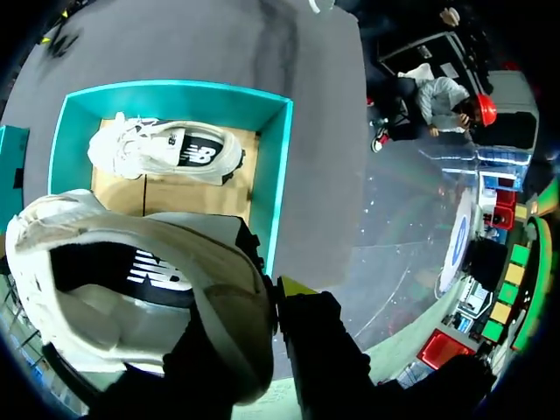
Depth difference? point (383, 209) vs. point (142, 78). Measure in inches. Close to 51.8 inches.
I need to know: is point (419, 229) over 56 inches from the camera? Yes.
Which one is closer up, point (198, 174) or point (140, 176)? It looks like point (198, 174) is nearer.
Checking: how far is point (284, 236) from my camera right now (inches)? 15.5 inches from the camera.
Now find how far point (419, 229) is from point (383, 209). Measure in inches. It comes to 38.5 inches.
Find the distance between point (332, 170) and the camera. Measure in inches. 16.1 inches or so.
